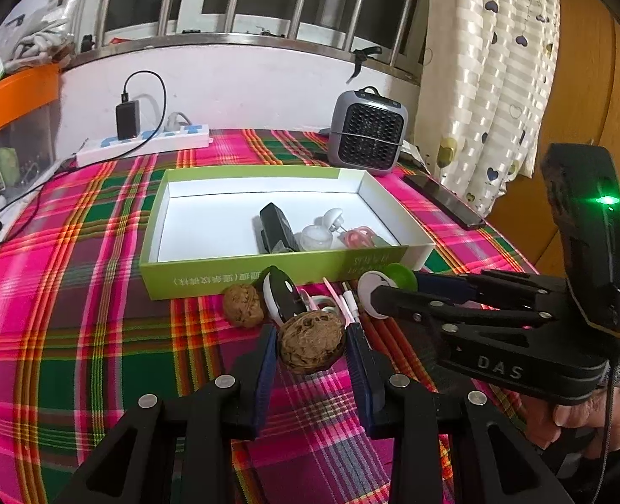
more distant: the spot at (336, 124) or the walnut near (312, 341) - the spot at (336, 124)
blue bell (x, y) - no blue bell in this image
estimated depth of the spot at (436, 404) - 6.5 centimetres
